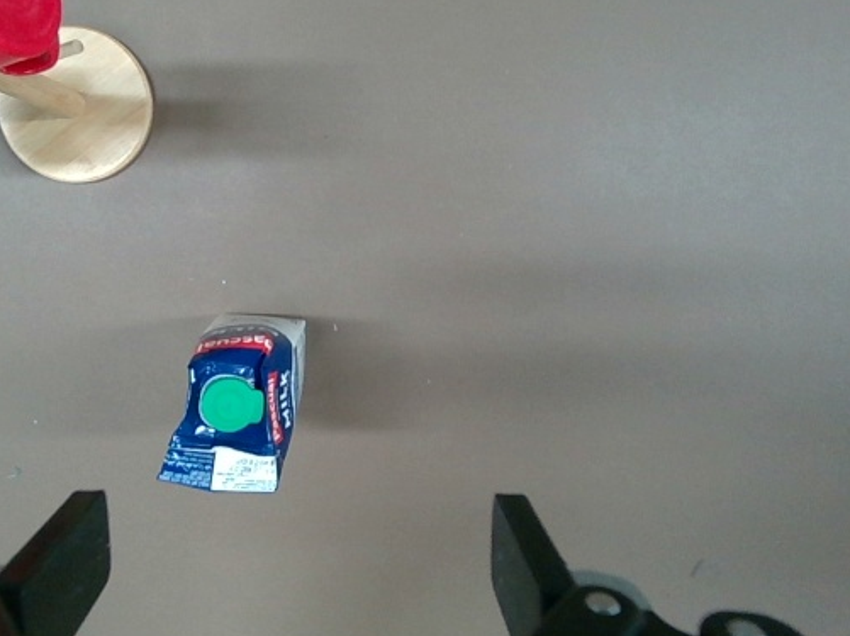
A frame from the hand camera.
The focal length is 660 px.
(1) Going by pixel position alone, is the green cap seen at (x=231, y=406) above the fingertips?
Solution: yes
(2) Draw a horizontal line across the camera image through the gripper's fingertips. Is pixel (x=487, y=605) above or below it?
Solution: below
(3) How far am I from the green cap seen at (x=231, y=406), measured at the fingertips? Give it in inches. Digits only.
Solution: 9
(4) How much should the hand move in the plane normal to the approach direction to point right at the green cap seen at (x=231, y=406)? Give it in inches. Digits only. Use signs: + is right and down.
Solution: (-2, 1)
